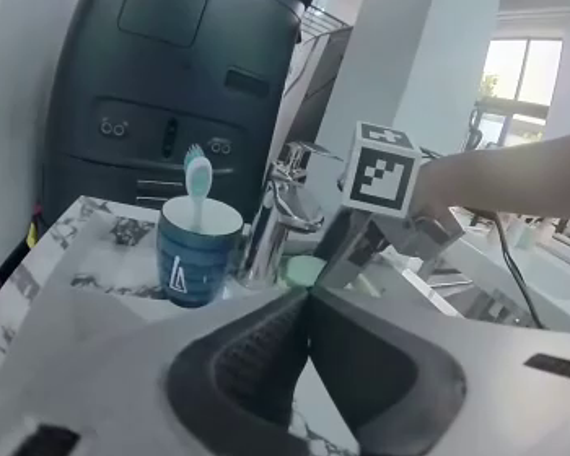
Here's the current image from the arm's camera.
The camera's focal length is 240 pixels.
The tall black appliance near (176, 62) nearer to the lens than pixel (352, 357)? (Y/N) N
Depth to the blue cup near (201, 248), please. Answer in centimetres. 20.0 cm
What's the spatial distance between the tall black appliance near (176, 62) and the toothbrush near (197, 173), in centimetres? 43.0 cm
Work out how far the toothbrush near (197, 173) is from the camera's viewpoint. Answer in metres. 0.129 m
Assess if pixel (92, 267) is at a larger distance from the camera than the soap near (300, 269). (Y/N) N
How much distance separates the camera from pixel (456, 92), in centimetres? 33.8 cm
